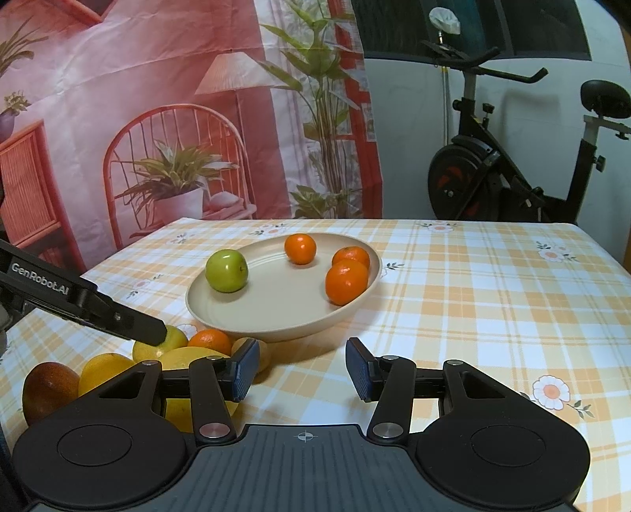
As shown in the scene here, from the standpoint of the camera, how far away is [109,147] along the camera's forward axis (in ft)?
1.902

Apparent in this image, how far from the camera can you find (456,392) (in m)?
0.067

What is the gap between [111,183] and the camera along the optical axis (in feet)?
2.029

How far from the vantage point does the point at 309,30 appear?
2.299 ft

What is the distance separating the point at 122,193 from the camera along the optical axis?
25.34 inches

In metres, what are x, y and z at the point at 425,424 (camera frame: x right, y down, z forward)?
(0.070, 0.085, 0.142)

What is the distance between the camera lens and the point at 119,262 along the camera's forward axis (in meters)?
0.496

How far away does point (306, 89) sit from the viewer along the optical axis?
0.787m

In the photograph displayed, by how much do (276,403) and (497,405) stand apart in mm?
146

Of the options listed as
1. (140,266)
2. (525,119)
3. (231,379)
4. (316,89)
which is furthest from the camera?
(525,119)

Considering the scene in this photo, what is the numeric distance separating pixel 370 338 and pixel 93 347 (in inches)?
11.27

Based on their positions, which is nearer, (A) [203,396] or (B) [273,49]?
(A) [203,396]

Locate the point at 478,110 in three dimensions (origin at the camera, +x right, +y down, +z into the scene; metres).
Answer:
(0.749, -0.702, 0.941)

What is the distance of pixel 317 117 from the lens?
839mm

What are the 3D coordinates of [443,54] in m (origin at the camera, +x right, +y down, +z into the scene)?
(0.581, -0.904, 0.846)

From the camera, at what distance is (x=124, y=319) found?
15.4 cm

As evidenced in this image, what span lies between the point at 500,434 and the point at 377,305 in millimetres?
210

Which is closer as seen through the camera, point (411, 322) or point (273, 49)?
point (411, 322)

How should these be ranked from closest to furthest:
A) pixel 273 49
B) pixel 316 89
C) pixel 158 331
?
pixel 158 331
pixel 273 49
pixel 316 89

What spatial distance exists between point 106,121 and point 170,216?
32.6 cm

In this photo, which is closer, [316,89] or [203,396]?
[203,396]

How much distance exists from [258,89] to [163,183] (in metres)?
0.378

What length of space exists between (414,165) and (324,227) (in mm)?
1201
